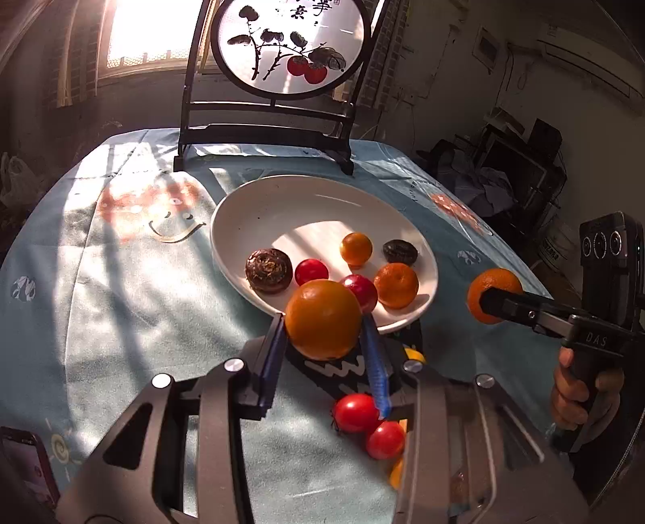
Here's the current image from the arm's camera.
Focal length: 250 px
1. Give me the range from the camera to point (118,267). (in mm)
186 mm.
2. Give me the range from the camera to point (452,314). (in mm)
264 mm.
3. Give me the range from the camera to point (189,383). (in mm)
70 mm.
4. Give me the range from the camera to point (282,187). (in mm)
339 mm.
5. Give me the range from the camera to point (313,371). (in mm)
180 mm.
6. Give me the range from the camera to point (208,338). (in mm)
173 mm.
